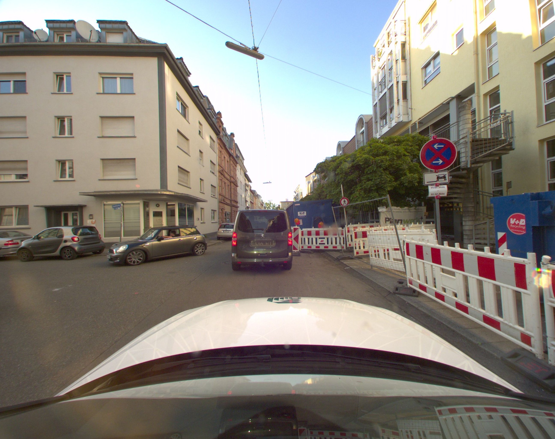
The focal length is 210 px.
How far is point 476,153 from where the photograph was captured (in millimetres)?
7700

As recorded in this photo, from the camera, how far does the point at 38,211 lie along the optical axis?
42.8 ft

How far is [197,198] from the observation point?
16126 mm

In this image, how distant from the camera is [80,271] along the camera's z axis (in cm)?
689

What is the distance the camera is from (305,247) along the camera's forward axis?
1009 centimetres

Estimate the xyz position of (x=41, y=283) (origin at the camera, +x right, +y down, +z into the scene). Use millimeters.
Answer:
(-6548, 1757, 5667)

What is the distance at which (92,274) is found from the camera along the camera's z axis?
21.3 feet

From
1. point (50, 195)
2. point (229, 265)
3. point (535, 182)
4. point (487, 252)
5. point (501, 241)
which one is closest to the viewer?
point (487, 252)

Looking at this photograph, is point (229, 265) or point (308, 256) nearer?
point (229, 265)

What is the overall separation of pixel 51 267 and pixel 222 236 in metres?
10.1

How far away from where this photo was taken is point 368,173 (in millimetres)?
9799

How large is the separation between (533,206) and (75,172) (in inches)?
775

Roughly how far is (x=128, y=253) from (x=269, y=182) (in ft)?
84.7

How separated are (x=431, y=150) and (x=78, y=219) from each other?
20972mm

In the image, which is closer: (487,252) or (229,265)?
(487,252)

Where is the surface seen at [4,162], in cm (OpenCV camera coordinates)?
(-1744, -349, 1309)

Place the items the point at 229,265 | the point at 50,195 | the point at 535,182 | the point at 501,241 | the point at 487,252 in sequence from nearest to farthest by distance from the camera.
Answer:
the point at 487,252 → the point at 501,241 → the point at 229,265 → the point at 535,182 → the point at 50,195

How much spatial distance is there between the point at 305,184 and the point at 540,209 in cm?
6270

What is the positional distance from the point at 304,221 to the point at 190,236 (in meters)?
5.76

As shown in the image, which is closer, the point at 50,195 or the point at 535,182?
the point at 535,182

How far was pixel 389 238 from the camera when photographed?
17.8 feet

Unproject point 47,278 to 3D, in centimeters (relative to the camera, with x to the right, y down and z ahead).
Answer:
(-686, 176, 609)

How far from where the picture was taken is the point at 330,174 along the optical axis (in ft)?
36.6
